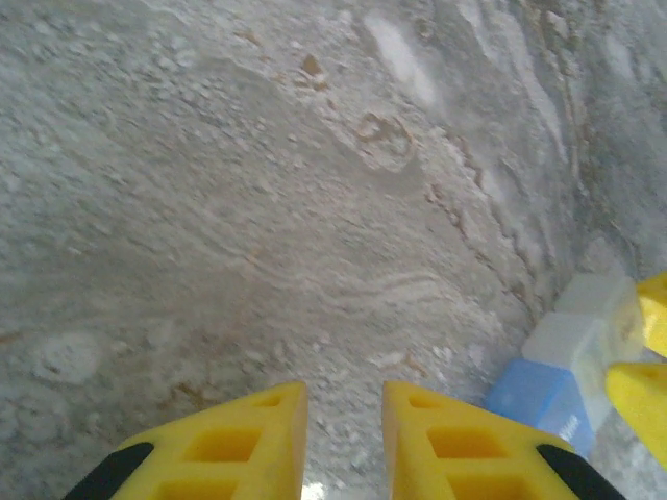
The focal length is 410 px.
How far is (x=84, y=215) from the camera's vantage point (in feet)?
0.256

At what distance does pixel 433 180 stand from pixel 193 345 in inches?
3.44

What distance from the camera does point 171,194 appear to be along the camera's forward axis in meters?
0.087

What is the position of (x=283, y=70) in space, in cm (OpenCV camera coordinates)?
(-1.3, -4.5, 10.1)

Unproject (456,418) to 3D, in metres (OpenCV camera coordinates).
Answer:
(0.021, 0.029, 0.071)

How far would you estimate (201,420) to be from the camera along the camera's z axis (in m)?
0.071

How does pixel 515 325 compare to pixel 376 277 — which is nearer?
pixel 376 277

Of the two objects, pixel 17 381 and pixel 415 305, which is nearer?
pixel 17 381

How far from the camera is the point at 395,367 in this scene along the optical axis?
127 millimetres

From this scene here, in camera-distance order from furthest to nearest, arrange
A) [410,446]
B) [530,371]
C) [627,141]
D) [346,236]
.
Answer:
[627,141] → [530,371] → [346,236] → [410,446]

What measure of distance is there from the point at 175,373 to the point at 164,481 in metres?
0.035

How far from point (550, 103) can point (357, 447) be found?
156mm

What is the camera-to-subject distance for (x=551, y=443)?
63mm

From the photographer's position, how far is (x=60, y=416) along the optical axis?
7.7 cm

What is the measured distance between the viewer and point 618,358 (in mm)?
165

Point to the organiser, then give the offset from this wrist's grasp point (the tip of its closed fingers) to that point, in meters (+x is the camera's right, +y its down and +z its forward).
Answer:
[542, 391], offset (0.070, 0.014, 0.050)

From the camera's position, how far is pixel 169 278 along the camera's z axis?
87 mm

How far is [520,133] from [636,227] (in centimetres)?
12.4
